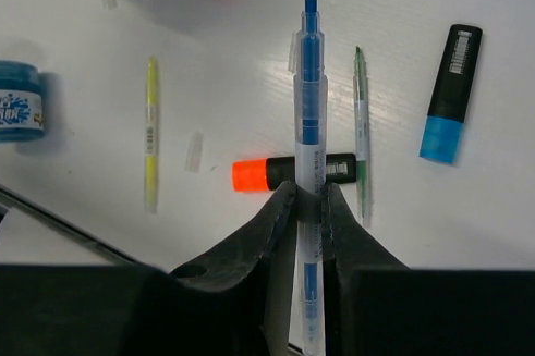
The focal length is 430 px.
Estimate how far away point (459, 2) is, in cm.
33.2
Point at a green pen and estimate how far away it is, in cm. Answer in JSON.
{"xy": [359, 66], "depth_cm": 34.8}
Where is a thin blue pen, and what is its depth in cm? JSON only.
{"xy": [311, 81], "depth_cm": 12.4}
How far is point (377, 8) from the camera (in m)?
0.348
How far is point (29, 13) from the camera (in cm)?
44.6
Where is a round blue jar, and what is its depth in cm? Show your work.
Location: (5, 110)
Edges: (6, 61), (6, 140)
Size in the image = 140 - 61 = 79 px
True size ~ 7.4 cm
Distance = focal length * true size / size in the image = 430 * 7.4 / 79 = 40.3 cm
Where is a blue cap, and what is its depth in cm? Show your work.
Location: (441, 134)
Edges: (436, 160), (446, 118)
Size in the image = sqrt((446 - 436)**2 + (160 - 118)**2) = 43 px
True size ~ 3.1 cm
Distance = focal length * true size / size in the image = 430 * 3.1 / 43 = 31.0 cm
